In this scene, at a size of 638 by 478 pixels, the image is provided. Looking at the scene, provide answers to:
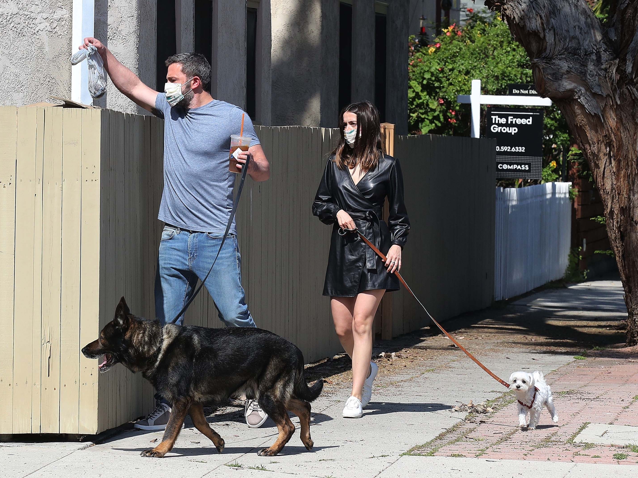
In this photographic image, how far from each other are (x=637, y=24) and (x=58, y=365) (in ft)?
34.9

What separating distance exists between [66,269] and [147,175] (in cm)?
158

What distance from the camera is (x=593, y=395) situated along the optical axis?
15.7m

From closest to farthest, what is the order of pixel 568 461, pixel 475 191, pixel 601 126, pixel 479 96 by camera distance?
pixel 568 461 → pixel 601 126 → pixel 475 191 → pixel 479 96

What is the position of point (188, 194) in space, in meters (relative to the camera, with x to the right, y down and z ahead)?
(-0.78, -0.27, 12.16)

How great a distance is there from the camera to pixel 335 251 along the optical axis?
14009mm

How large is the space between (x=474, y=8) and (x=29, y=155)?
186ft

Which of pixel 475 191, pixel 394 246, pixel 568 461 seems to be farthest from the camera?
pixel 475 191

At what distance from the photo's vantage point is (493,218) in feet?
97.1

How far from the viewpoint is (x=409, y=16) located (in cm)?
4536

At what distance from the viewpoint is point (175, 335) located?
11127 millimetres

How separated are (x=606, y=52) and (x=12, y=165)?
34.7 feet

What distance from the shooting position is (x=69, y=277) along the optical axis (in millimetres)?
11833

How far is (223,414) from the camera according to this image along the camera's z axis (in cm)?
1400

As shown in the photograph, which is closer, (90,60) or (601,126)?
(90,60)

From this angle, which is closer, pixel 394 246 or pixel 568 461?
pixel 568 461

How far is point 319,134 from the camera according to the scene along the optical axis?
18969mm

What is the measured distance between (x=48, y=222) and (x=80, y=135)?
539mm

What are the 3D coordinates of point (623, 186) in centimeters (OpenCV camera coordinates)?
(319, -55, 2135)

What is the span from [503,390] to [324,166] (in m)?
3.78

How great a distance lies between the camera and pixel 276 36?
28.7 m

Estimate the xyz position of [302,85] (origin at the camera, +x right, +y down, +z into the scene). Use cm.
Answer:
(-23, -217, 2872)

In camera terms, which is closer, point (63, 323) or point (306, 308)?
point (63, 323)
